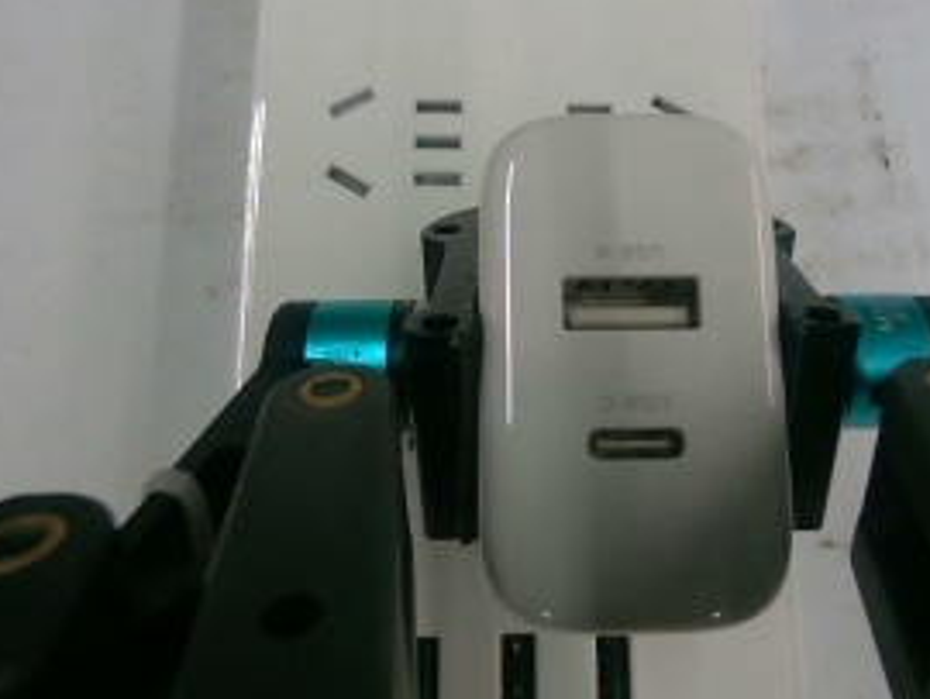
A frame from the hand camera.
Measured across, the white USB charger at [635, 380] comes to 3 cm.
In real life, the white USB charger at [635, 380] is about 6 cm long.
